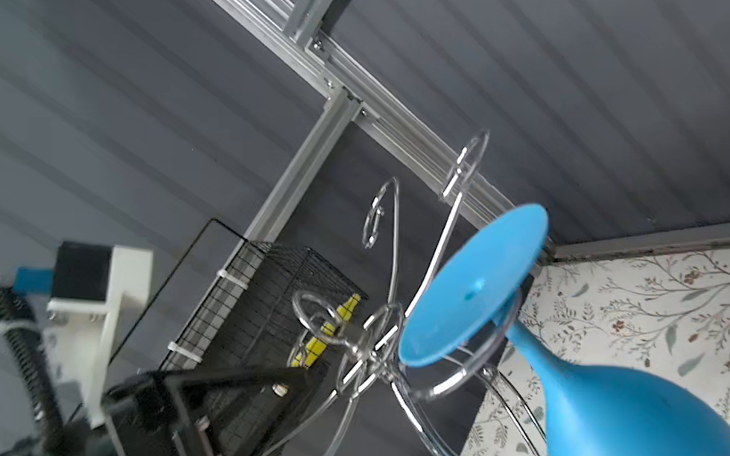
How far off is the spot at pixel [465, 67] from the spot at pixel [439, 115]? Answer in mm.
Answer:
105
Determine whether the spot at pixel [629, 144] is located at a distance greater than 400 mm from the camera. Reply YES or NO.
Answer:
YES.
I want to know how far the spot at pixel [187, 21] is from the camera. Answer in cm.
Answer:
64.1
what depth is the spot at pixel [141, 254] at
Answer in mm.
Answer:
301
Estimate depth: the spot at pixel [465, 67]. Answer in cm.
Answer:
56.6
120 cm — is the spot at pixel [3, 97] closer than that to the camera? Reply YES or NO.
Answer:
YES.
